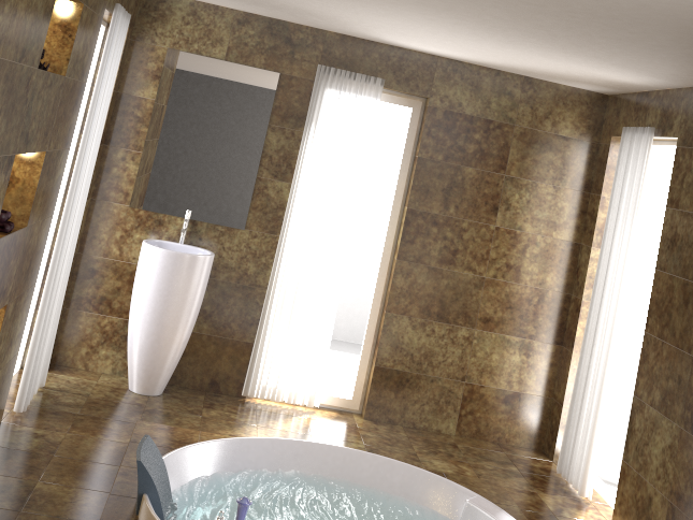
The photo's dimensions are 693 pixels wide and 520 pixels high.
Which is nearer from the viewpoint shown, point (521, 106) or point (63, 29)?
point (63, 29)

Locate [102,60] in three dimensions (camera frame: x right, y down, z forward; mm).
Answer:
(-1353, -1089, 5087)

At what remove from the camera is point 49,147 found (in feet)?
14.7

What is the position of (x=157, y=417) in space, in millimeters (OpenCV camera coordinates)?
(-1084, 871, 5756)

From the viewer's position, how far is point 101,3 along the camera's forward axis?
4.76 meters

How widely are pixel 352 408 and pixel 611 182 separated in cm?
235

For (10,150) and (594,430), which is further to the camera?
(594,430)

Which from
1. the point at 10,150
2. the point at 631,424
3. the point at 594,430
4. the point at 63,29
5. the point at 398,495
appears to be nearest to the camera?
the point at 10,150

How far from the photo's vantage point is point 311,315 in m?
6.44

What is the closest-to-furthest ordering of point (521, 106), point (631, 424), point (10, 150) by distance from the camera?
point (10, 150) → point (631, 424) → point (521, 106)

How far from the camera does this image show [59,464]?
4783 mm

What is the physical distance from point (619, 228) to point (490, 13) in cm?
220

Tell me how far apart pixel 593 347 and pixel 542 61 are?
1.83 metres

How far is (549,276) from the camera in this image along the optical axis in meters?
6.62

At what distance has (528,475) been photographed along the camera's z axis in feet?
20.2

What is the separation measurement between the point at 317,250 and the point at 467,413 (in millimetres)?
1510

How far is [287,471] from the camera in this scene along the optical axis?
5.09 meters

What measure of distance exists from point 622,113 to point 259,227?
8.45 feet

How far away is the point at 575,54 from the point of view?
495cm

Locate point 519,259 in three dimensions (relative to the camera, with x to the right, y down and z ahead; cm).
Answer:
(120, -1, 659)

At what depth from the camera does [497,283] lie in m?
6.59

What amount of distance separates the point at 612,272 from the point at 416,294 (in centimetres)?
135
